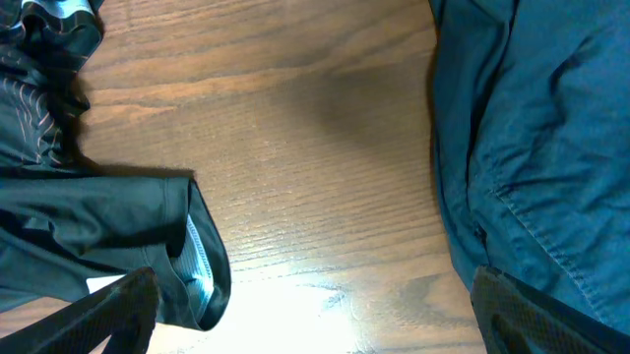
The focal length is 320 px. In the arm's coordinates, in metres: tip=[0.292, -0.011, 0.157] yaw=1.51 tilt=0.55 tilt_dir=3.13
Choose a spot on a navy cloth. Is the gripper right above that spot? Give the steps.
Navy cloth: pixel (533, 78)
Spot straight below the gripper: (319, 243)
Error right in the image ≈ 0.160 m
Error up in the image ≈ 0.125 m
Image right, in the arm's axes = (cos(yaw), sin(yaw)) = (cos(1.51), sin(1.51)) = (0.061, 0.998)
Image up, in the arm's axes = (-sin(yaw), cos(yaw)) = (-0.998, 0.061)
Move = error right · image right + error up · image up = 0.160 · (0.061, 0.998) + 0.125 · (-0.998, 0.061) = (-0.115, 0.167) m
New position = tip + move = (0.292, -0.011) + (-0.115, 0.167) = (0.177, 0.156) m
Length of the move = √((-0.115)² + 0.167²) = 0.203 m
Lined up (within 0.02 m)? 0.203 ≥ 0.02, so no
